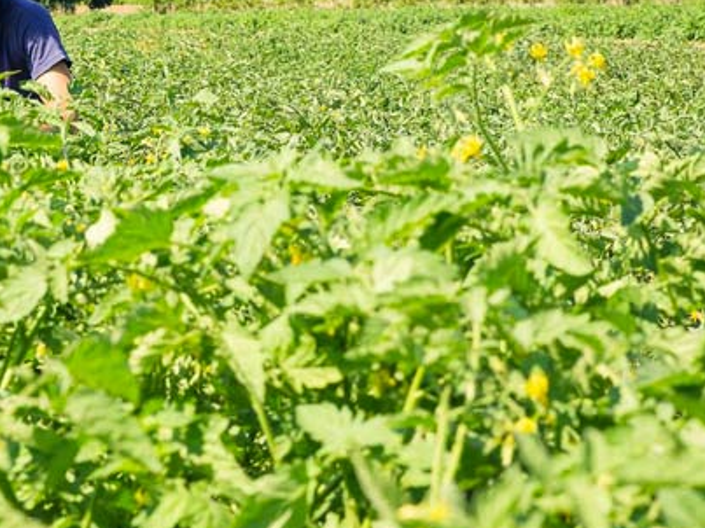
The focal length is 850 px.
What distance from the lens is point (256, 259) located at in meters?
1.26

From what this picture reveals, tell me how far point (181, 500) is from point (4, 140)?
813 millimetres

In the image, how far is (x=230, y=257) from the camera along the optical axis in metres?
1.56

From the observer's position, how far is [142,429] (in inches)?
49.4

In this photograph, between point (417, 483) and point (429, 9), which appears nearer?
point (417, 483)

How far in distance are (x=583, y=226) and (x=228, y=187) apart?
14.5 feet

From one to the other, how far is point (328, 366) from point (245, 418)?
23 centimetres

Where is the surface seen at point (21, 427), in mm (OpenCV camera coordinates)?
(-465, 230, 1150)

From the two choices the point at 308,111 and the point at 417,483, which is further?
the point at 308,111

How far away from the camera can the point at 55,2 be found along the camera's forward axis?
159 feet

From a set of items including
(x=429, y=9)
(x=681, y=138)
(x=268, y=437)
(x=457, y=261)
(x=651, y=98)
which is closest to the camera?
(x=268, y=437)

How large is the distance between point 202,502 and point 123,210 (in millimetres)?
459

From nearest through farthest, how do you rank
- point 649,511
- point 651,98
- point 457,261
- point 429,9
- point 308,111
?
1. point 649,511
2. point 457,261
3. point 308,111
4. point 651,98
5. point 429,9

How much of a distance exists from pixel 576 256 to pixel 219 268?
684mm

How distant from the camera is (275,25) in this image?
31.6m

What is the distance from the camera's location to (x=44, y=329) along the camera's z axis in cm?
160

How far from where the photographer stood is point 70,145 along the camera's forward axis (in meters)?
2.92

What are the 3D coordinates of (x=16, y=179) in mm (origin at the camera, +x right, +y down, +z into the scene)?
(-765, -193, 1896)

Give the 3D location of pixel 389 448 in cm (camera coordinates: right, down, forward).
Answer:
(5, 27, 124)

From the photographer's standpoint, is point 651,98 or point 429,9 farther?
point 429,9

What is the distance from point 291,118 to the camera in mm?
6887

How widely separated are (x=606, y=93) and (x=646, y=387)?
12.2 meters

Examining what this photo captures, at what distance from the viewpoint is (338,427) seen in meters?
1.22
